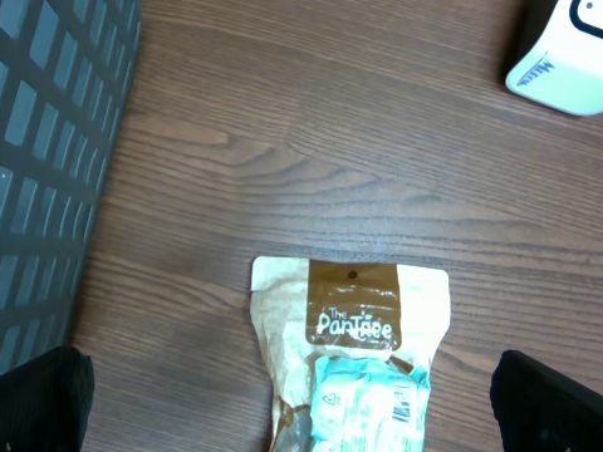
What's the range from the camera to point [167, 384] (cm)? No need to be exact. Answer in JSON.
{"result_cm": 31}
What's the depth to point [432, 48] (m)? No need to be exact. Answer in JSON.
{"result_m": 0.37}
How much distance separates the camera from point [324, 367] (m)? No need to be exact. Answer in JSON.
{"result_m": 0.28}
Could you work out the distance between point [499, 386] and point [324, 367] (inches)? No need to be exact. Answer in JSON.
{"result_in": 8}
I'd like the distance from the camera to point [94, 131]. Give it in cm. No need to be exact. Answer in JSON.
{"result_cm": 25}
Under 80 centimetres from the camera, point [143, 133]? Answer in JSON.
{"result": true}
